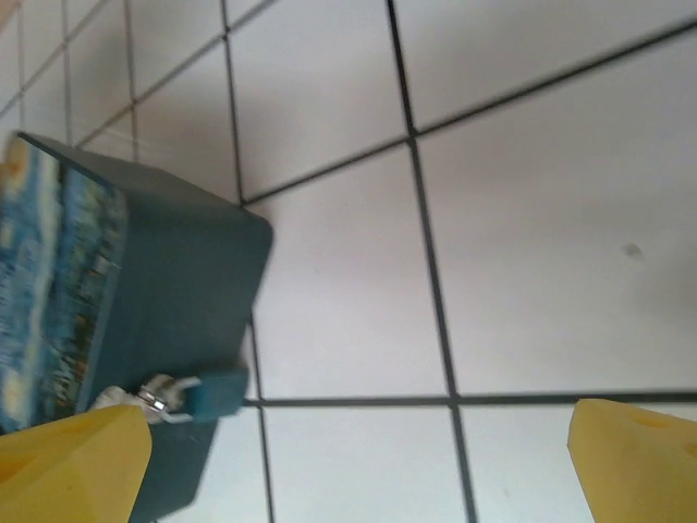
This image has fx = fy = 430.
the silvery fitting at (163, 394) left/right of gripper	left
